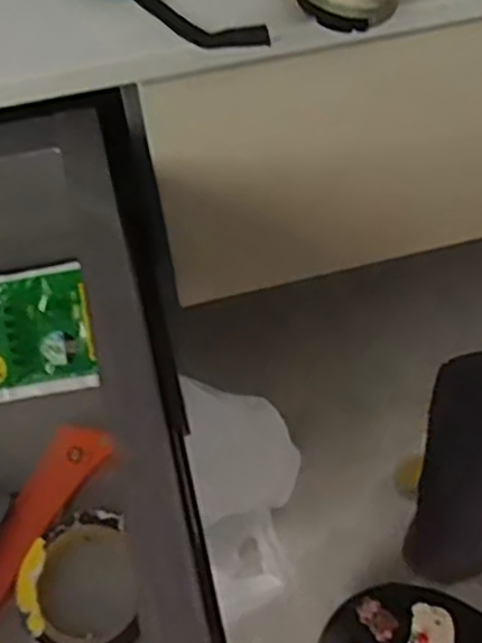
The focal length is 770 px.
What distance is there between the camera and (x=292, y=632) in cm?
64.2

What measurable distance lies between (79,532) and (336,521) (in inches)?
13.90

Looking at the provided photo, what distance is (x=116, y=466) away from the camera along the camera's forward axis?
15.61 inches

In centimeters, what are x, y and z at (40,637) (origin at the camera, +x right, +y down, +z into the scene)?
(-9.1, 14.3, 37.1)

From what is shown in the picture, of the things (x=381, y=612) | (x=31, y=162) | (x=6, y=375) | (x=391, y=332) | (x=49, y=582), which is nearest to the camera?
(x=31, y=162)

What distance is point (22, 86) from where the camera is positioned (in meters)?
0.266

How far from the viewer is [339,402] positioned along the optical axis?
0.710m

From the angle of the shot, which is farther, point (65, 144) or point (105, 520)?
point (105, 520)

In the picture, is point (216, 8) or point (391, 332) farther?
point (391, 332)

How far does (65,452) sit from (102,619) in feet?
0.260

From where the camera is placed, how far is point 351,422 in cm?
71.0

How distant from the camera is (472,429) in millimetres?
294

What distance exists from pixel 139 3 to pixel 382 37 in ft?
0.307

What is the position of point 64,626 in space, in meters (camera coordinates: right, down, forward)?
(-0.081, 0.139, 0.375)

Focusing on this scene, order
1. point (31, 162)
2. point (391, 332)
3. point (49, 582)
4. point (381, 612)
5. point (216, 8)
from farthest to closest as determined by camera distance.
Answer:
1. point (391, 332)
2. point (381, 612)
3. point (49, 582)
4. point (31, 162)
5. point (216, 8)

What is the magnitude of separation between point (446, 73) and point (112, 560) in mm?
276

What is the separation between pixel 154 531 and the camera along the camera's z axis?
1.286 ft

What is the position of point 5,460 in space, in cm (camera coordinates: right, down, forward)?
(-11.9, 6.9, 40.1)

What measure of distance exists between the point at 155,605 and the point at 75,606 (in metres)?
0.037

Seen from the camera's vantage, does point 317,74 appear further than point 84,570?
No

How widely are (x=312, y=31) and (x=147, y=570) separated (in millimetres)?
262

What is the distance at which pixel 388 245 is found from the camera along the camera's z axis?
471mm

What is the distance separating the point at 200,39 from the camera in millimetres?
265
